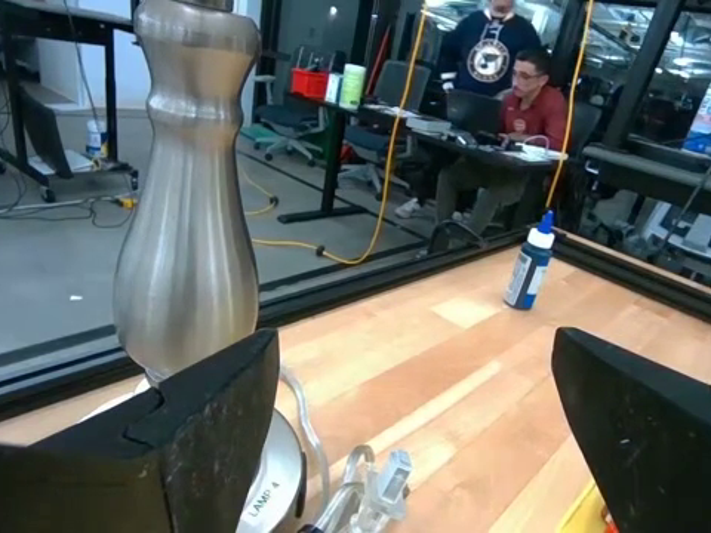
(1) From where this photo was taken, how far away is the metal stand at (x=187, y=193)?
Solution: about 16.4 centimeters
(2) Which object, the surface at (x=590, y=179) or the surface at (x=214, y=313), has more distance to the camera?
Solution: the surface at (x=590, y=179)
(3) I need to know: is the surface at (x=344, y=258) nearer the camera than the surface at (x=502, y=470) is? Reply YES or NO.
Solution: NO
(4) From where this photo was taken, how far away is the surface at (x=585, y=199)?
Solution: about 116.4 centimeters
